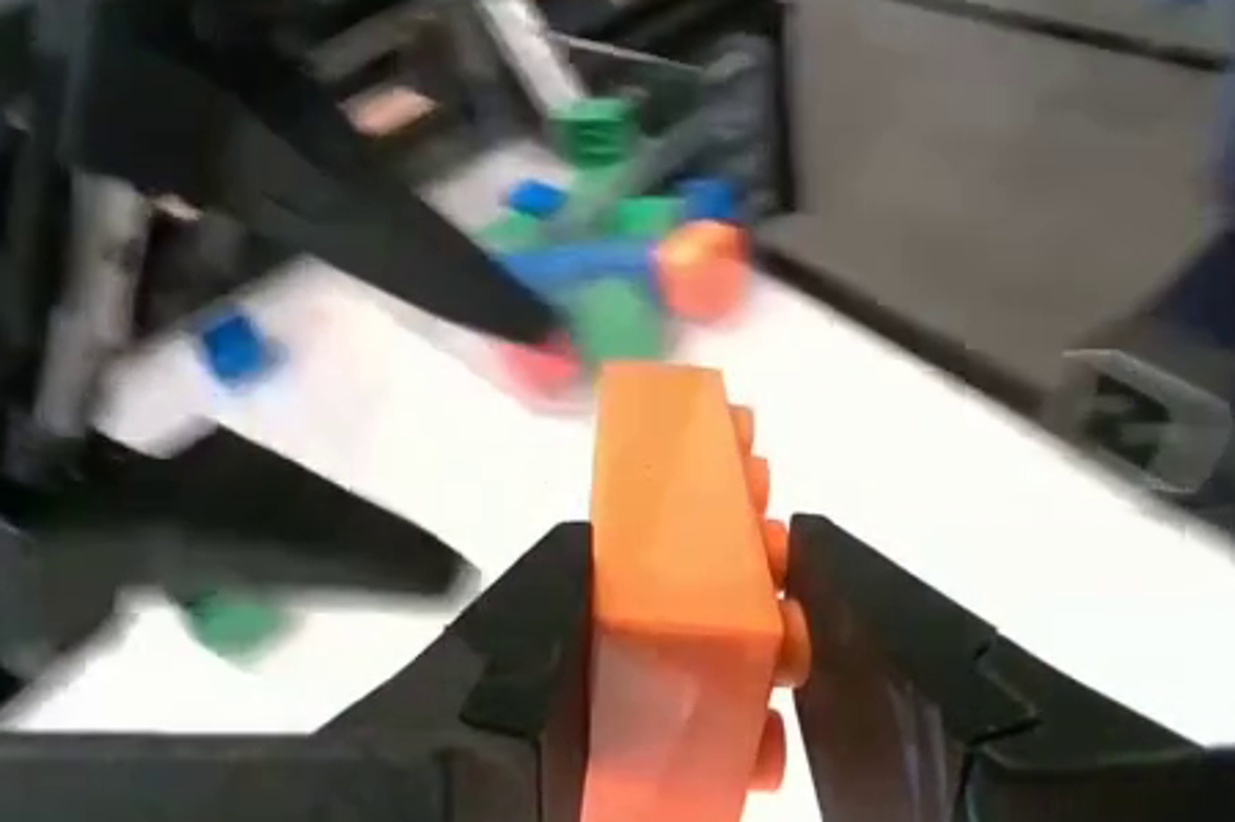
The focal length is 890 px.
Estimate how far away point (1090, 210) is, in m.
1.575
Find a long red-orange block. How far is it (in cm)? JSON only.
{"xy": [700, 636], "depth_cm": 8.0}
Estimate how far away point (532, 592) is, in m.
0.085
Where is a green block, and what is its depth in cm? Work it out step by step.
Position in the image: (598, 125)
Endpoints: (556, 131), (636, 131)
Span in pixels = 636 - 556 = 80 px
Physical span ~ 4.1 cm
Depth = focal length * physical span / span in pixels = 890 * 4.1 / 80 = 45.6 cm
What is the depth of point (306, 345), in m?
0.493
